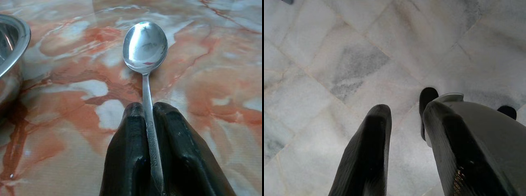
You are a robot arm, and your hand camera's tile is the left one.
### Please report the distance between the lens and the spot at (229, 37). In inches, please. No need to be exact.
~8 in.

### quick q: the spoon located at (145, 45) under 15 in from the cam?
Yes.

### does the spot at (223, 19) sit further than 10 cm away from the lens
Yes.

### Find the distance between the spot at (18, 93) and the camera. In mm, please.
~139 mm.

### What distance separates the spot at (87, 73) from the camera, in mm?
~164 mm.

